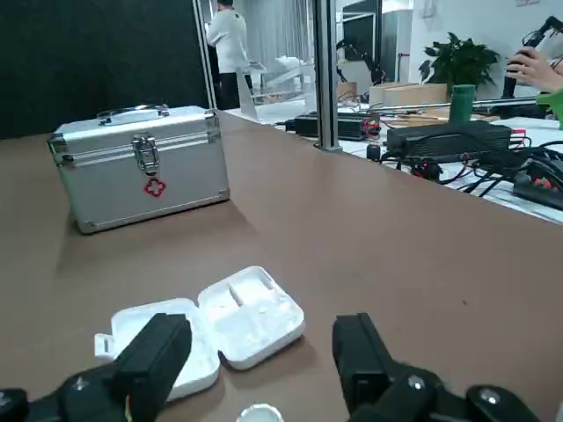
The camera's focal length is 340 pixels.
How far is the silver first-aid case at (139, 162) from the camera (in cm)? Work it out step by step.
True span ≈ 24.3 cm
Endpoints: (63, 181), (222, 142)
Apparent span = √((222 − 63)² + (181 − 142)²) = 164 px
Depth = focal length × true span / apparent span = 340 × 24.3 / 164 = 50.4 cm
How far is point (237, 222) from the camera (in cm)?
53.4
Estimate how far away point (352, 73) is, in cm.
614.0
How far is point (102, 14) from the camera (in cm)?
151.9
